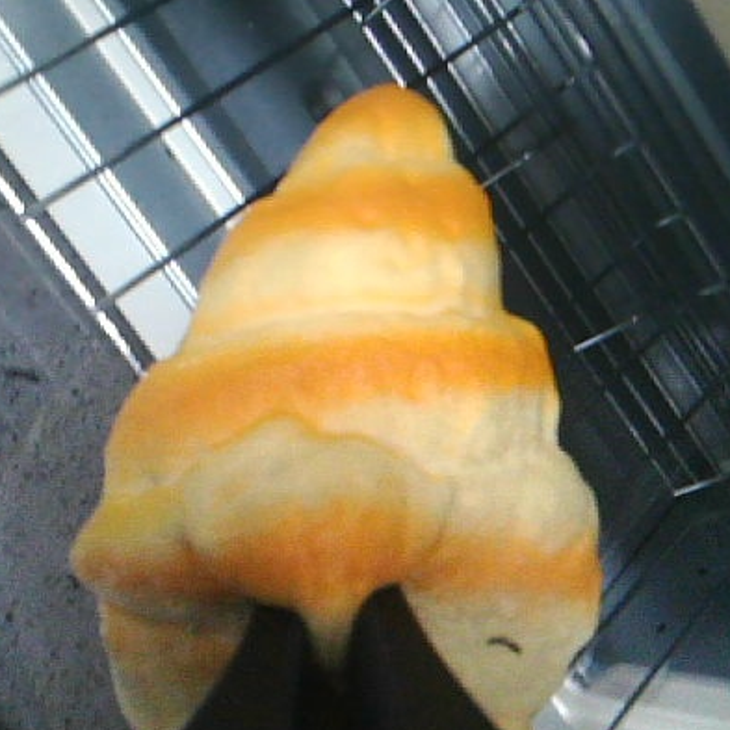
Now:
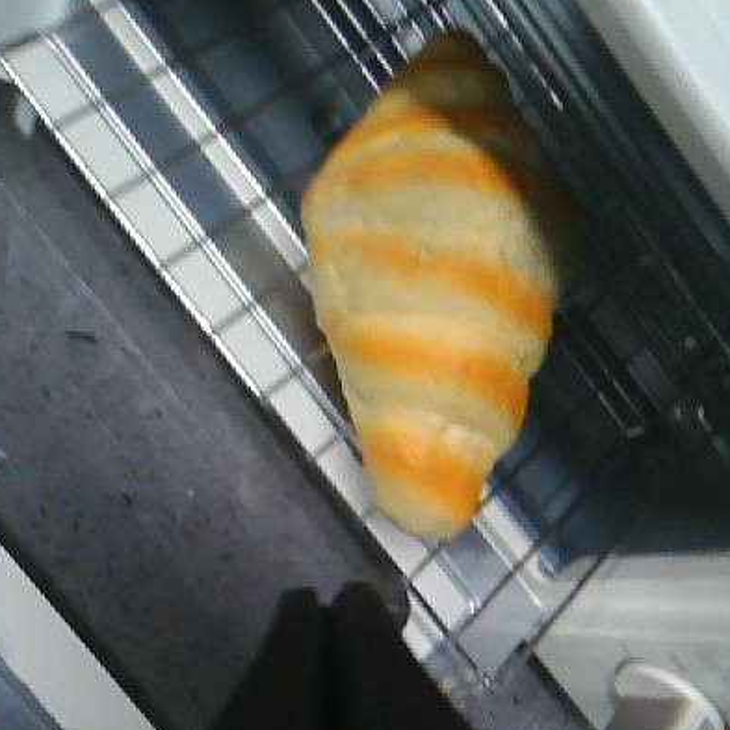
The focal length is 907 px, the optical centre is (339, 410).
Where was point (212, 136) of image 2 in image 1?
[175, 120]
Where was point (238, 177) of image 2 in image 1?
[208, 174]
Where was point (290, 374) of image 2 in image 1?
hidden
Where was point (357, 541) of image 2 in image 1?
hidden
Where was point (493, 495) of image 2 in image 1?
hidden
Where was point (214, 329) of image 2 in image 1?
hidden
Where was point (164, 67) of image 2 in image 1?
[115, 28]
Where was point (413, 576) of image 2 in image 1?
hidden
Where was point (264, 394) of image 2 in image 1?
hidden
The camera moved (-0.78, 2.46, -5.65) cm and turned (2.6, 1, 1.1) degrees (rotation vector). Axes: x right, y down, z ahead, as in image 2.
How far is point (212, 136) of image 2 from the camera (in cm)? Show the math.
In image 1: (175, 120)
Lens distortion: small
Without the rotation = (175, 120) rotated by (-2.6, -1, -1.1) degrees = (156, 167)
Parallax in x = 156 − 212 = -56 px
Pixels from centre = 156 − 339 = -183 px
Depth = (focal length × move right − pixels from centre × move ahead) ÷ parallax = (907 × (-0.78) − (-183) × (-5.65)) ÷ (-56) = (-707.46 − 1033.95) ÷ (-56) = -1741.41 ÷ (-56) = 31.1 cm
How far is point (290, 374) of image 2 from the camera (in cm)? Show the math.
In image 1: hidden, so can't triangulate
Depth by eye ≈ 30.0 cm
